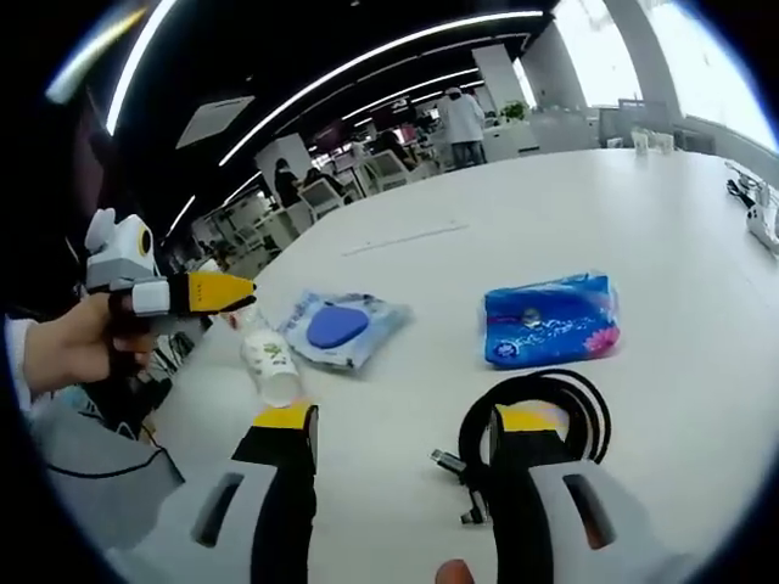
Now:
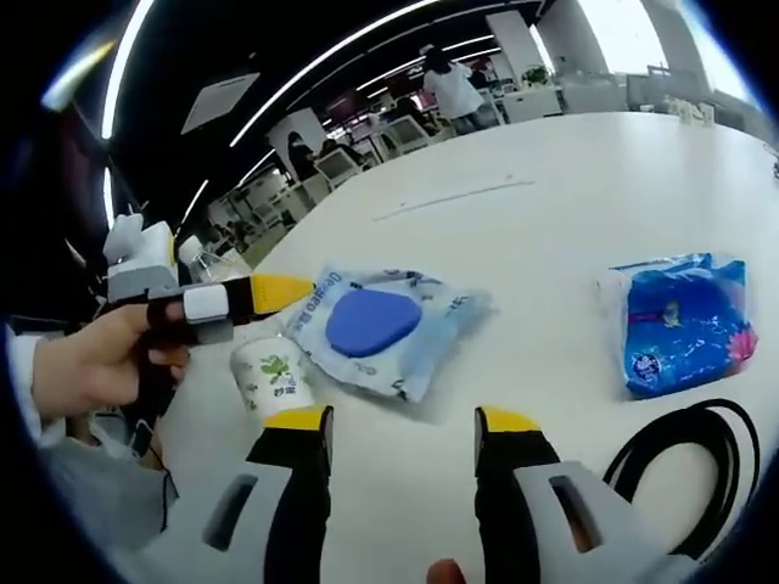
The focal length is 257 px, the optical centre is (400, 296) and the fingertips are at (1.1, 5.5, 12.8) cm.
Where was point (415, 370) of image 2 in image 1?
[360, 352]
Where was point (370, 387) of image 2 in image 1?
[332, 362]
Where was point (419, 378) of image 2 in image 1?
[361, 355]
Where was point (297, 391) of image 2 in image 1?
[287, 364]
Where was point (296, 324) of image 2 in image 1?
[284, 329]
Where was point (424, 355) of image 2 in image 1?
[367, 345]
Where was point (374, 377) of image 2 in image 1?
[335, 357]
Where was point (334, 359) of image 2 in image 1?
[310, 349]
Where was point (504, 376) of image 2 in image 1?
[412, 356]
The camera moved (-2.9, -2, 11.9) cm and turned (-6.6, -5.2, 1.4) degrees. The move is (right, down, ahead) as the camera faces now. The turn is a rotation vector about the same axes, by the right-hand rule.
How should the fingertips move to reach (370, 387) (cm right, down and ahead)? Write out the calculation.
Same point in image 1: (332, 362)
Lens distortion: small
Without the rotation = (332, 362) rotated by (6.6, 5.2, -1.4) degrees = (359, 332)
Parallax in y = 332 - 387 = -55 px
Pixels from centre = 332 - 296 = 36 px
Depth = (focal length × move down - pixels from centre × move ahead) / parallax = (257 × (-2) - 36 × 11.9) / (-55) = (-514 - 428.4) / (-55) = -942.4 / (-55) = 17.1 cm
Right of the camera ≈ -2.1 cm
Down from the camera ≈ 6.4 cm
From the fingertips = (right, down, depth) - fingertips = (-2.1, 6.4, 17.1) - (1.1, 5.5, 12.8) = (-3.2, 0.9, 4.3) cm
Would closing now pinch that exact spot? no
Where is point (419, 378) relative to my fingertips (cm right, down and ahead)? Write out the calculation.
Same point in image 1: (361, 355)
Lens distortion: small
Without the rotation = (361, 355) rotated by (6.6, 5.2, -1.4) degrees = (386, 325)
Parallax in y = 325 - 378 = -53 px
Pixels from centre = 325 - 296 = 29 px
Depth = (focal length × move down - pixels from centre × move ahead) / parallax = (257 × (-2) - 29 × 11.9) / (-53) = (-514 - 345.1) / (-53) = -859.1 / (-53) = 16.2 cm
Right of the camera ≈ 1.2 cm
Down from the camera ≈ 5.4 cm
From the fingertips = (right, down, depth) - fingertips = (1.2, 5.4, 16.2) - (1.1, 5.5, 12.8) = (0.1, -0.1, 3.4) cm
Would closing now pinch that exact spot? no
